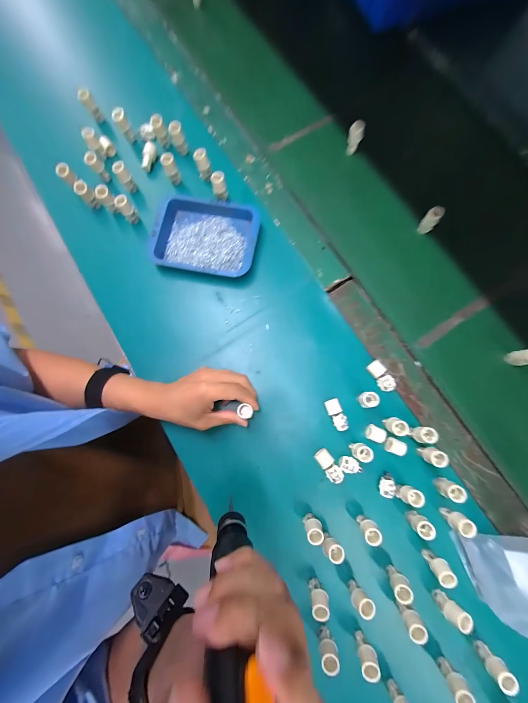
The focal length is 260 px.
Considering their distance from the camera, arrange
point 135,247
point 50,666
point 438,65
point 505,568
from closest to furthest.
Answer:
point 50,666 < point 505,568 < point 135,247 < point 438,65

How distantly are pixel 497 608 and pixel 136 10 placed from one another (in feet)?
3.61

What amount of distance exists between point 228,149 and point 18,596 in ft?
1.97

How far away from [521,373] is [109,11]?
1028 millimetres

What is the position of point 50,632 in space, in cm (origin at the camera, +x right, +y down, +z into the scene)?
(-17.0, 22.3, 20.6)

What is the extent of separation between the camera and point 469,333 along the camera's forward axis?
17.16 inches

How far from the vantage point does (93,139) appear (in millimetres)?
420

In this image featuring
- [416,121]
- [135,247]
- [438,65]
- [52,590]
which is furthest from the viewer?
[416,121]

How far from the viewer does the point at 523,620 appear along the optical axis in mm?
289

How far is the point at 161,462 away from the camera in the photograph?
433 millimetres

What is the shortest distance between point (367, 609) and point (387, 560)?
67 millimetres

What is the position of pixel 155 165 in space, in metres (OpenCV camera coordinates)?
(-0.186, -0.319, 0.443)

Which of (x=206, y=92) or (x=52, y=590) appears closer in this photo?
(x=52, y=590)

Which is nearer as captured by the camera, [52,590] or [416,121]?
[52,590]

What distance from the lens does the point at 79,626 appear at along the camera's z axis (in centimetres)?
22.5

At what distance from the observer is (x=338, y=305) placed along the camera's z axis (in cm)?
39.4

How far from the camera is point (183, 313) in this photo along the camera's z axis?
1.315 ft

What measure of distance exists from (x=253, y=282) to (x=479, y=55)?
0.87 m

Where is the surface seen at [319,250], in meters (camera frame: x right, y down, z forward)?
(0.089, -0.162, 0.413)

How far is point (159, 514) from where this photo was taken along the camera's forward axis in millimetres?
367

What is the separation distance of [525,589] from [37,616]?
0.48 meters

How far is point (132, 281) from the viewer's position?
41.4 centimetres
